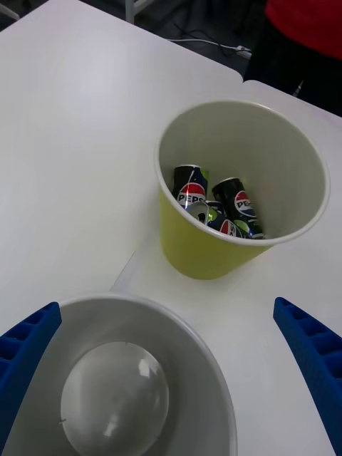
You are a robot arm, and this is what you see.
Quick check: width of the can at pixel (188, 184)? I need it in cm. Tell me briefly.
About 4.6cm.

